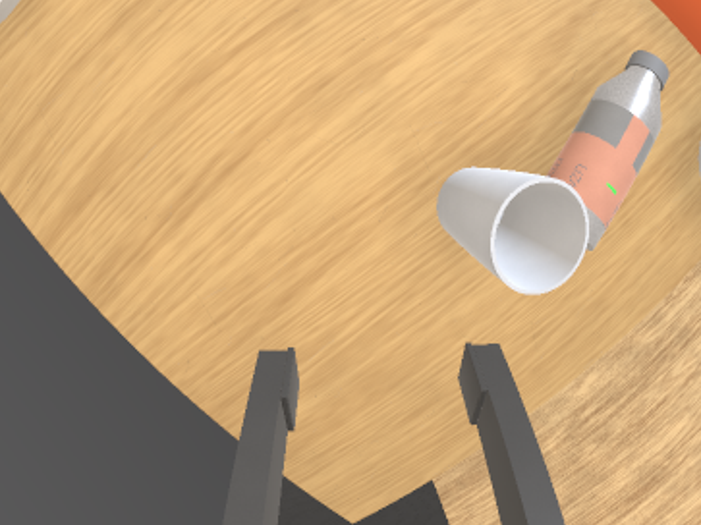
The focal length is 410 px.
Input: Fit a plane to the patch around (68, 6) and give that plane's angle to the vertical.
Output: Approximately 90 degrees
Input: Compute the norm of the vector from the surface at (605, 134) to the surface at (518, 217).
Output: Approximately 0.076 m
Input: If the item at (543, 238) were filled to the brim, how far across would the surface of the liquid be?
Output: Approximately 0.051 m
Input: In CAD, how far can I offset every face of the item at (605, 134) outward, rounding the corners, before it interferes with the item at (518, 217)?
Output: Approximately 0.006 m
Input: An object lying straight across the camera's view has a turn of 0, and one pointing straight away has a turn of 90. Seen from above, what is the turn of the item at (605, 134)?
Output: Approximately 58 degrees
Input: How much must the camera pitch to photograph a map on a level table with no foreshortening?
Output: Approximately 19 degrees
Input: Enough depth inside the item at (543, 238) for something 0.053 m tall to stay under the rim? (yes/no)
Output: Yes
